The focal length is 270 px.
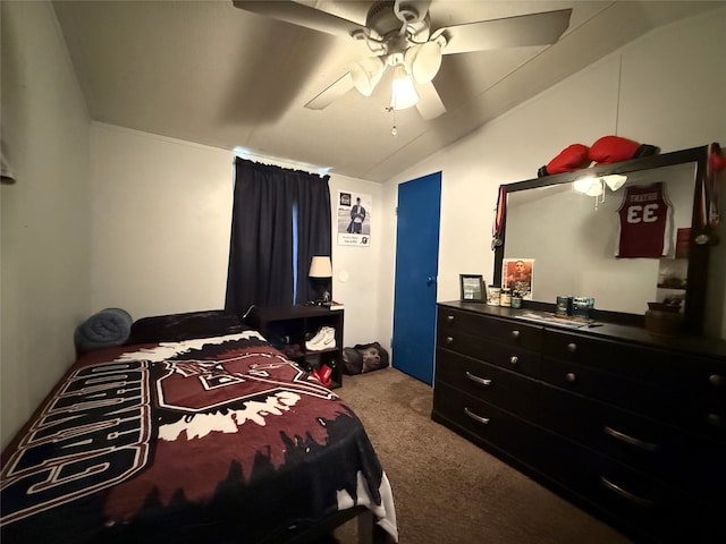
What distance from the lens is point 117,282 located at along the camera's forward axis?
84.8 inches

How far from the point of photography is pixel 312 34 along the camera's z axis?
1406mm

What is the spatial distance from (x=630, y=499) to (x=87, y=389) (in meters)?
2.46

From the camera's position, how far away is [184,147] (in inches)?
92.4

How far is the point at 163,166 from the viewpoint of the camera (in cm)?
228

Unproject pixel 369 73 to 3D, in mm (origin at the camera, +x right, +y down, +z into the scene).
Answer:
(29, -923, 1261)

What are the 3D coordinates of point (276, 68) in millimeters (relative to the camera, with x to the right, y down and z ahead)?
(-510, -1197, 1599)

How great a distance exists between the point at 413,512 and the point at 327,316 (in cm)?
180

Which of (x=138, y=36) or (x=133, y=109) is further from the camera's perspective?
(x=133, y=109)

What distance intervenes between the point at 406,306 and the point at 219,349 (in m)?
1.96

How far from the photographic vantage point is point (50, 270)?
1.27 meters

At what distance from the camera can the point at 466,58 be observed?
1.62m

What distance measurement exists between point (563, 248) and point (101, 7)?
9.36 feet

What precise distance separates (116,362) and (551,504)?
2430mm

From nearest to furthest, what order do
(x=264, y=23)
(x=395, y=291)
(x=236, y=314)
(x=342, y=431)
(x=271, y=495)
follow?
(x=271, y=495) → (x=342, y=431) → (x=264, y=23) → (x=236, y=314) → (x=395, y=291)

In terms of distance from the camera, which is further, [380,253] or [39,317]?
[380,253]

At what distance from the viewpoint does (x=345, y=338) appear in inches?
130

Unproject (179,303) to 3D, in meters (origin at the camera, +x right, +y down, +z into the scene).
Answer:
(-1.61, 0.27, 2.39)

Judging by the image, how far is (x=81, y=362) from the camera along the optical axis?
4.87ft

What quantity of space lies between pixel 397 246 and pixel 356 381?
1.56 m

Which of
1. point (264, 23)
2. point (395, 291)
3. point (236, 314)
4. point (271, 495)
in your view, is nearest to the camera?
point (271, 495)

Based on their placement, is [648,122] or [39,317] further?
[648,122]

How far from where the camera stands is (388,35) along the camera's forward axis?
1181 mm
